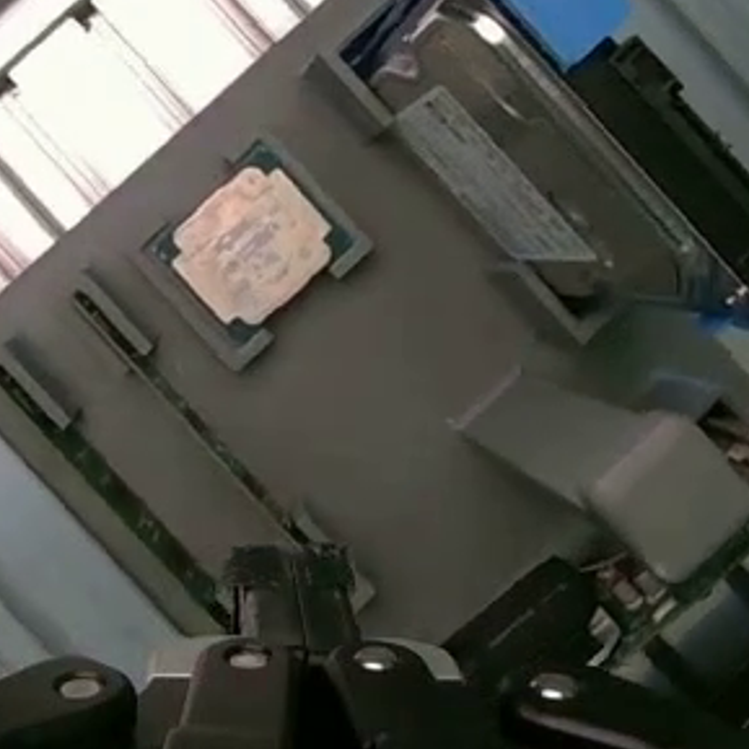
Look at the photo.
<question>Looking from the camera, on which side of the hard drive would you fail to find the ram, right or left?</question>
<answer>right</answer>
<question>If you rotated this photo by 180 degrees, would the hard drive be the higher of the two, compared with the ram?</question>
<answer>no</answer>
<question>To put the square silver CPU dead centre, is aiming the camera a bit more to the left the correct fix?</question>
<answer>yes</answer>
<question>If a portrait-mode effect kept the foreground crisp and blurred the background, which of the ram or the hard drive would end up blurrier?</question>
<answer>the ram</answer>
<question>If the hard drive is towed to the right on screen, is it being pulled toward the ram?</question>
<answer>no</answer>
<question>Where would the square silver CPU land, top or bottom, once the image is given a quarter-turn clockwise?</question>
<answer>top</answer>
